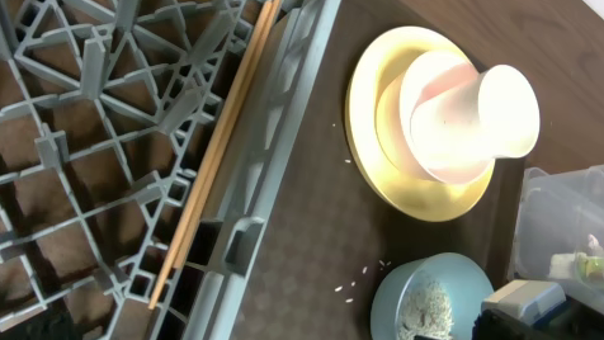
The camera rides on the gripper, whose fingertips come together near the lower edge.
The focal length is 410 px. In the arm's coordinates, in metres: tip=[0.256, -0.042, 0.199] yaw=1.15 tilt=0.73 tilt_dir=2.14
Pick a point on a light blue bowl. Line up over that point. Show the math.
Light blue bowl: pixel (451, 268)
Going straight down, the gripper lands at: (133, 274)
Error right in the picture ≈ 0.264 m
Error up in the picture ≈ 0.002 m
Picture right, in the arm's axes = (cos(yaw), sin(yaw)) = (cos(1.15), sin(1.15)) = (0.408, 0.913)
Picture up, in the arm's axes = (-sin(yaw), cos(yaw)) = (-0.913, 0.408)
Move = error right * picture right + error up * picture up = 0.264 * (0.408, 0.913) + 0.002 * (-0.913, 0.408) = (0.106, 0.242) m
Target = tip + move = (0.256, -0.042) + (0.106, 0.242) = (0.362, 0.200) m
Distance to move = sqrt(0.106^2 + 0.242^2) = 0.264 m
Already lined up (within 0.02 m)? 0.264 >= 0.02, so no
